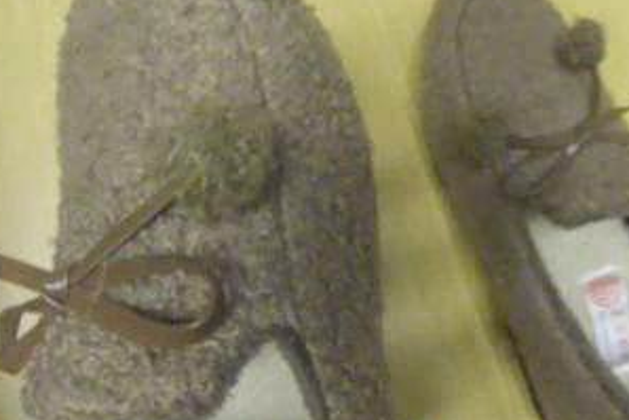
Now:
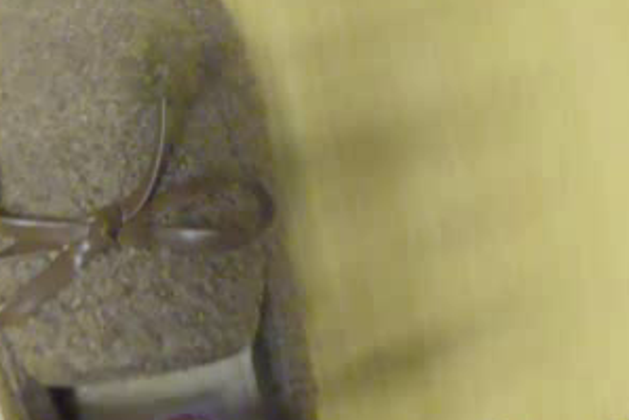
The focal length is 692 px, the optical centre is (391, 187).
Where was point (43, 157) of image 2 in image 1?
[528, 101]
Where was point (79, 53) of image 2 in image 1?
[523, 45]
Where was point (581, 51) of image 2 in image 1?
out of view
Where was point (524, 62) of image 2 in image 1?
out of view
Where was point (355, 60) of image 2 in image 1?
[620, 56]
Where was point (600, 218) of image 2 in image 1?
out of view
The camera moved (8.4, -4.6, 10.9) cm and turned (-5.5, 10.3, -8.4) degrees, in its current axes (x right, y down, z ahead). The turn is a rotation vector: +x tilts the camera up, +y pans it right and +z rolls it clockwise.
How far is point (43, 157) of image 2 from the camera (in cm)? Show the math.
Same point in image 1: (528, 101)
Lens distortion: too large to triangulate
Depth ≈ 13.2 cm
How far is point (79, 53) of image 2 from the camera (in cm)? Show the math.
Same point in image 1: (523, 45)
Lens distortion: too large to triangulate
Depth ≈ 14.1 cm
